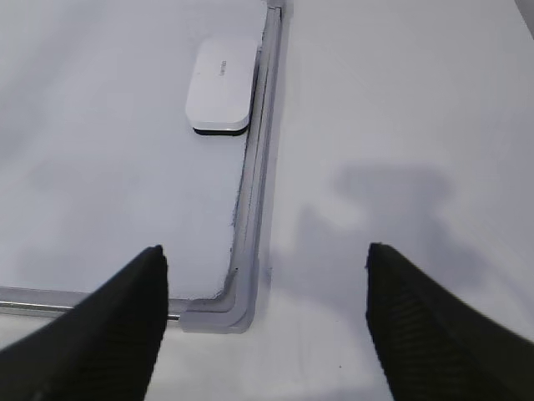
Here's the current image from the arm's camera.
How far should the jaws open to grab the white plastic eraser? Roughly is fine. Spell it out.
Sixty-three millimetres
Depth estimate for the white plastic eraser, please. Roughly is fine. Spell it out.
Three hundred ninety-six millimetres
